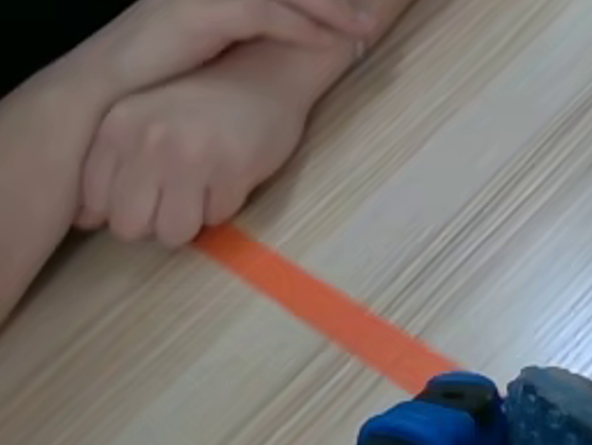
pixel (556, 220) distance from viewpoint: 14 inches.
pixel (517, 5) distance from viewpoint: 19 inches.
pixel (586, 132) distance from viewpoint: 16 inches.
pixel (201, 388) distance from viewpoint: 15 inches.
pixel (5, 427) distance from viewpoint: 17 inches.
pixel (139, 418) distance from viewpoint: 15 inches.
